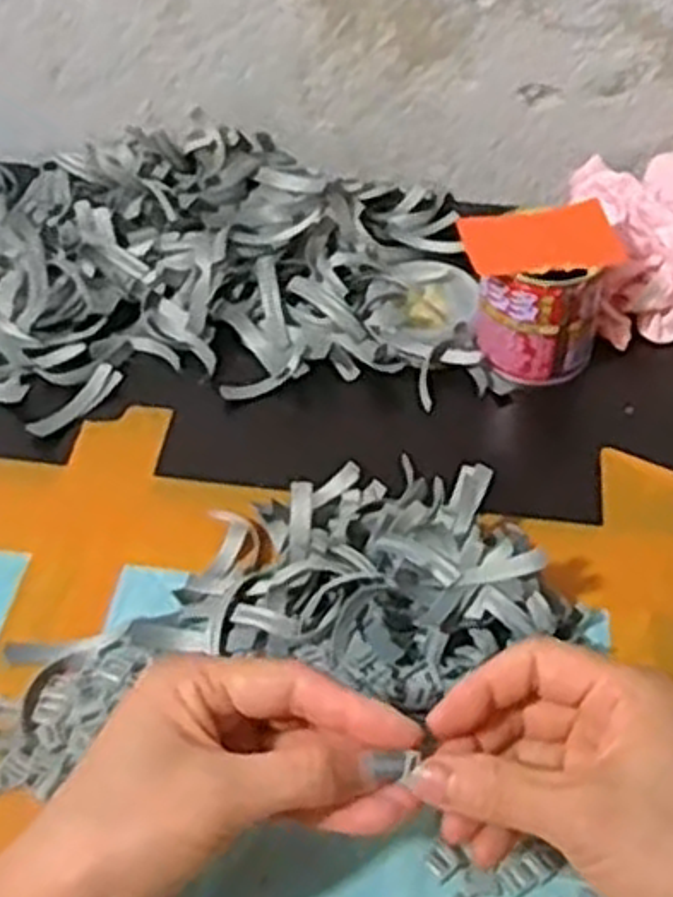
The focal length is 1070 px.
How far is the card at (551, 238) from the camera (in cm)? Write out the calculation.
Edge pixels: (465, 255), (619, 233)
True span ~ 8.0 cm
Span in pixels = sqrt((619 - 465)**2 + (255 - 233)**2) = 156 px
Depth = focal length * true span / span in pixels = 1070 * 8.0 / 156 = 54.9 cm
